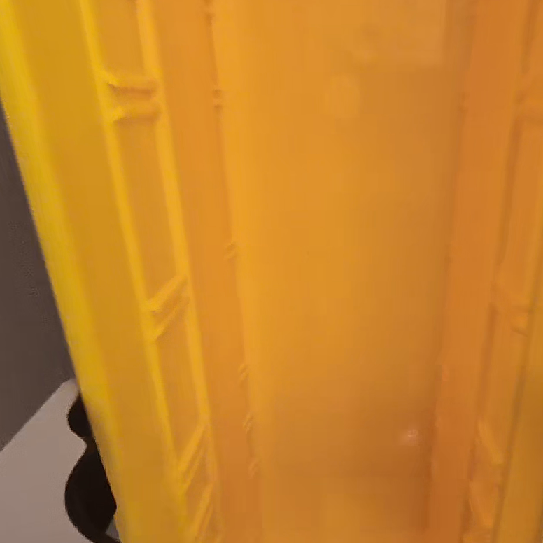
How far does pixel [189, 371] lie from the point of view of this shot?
Approx. 0.164 m
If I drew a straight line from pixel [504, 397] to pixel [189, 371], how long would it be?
Approx. 0.088 m
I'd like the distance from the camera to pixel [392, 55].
Approx. 0.197 m
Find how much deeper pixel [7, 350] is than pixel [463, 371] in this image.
Approx. 0.118 m
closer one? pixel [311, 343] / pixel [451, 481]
Pixel [451, 481]
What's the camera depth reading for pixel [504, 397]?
Approx. 0.142 m
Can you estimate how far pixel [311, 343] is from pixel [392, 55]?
Approx. 0.102 m
